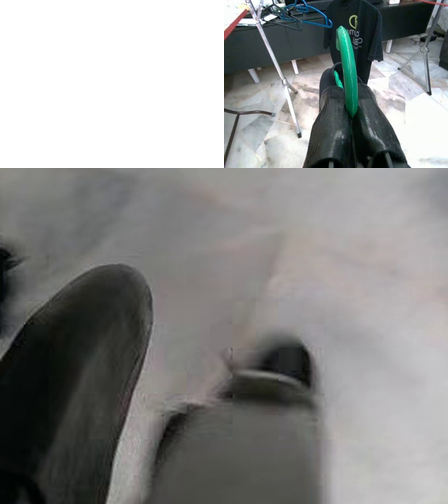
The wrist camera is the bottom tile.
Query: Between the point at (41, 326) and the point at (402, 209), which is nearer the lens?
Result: the point at (41, 326)
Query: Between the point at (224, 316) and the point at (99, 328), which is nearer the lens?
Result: the point at (99, 328)
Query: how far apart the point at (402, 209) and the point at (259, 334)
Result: 19.6 cm
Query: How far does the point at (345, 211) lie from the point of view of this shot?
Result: 59.1 cm
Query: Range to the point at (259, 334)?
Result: 61.4 cm
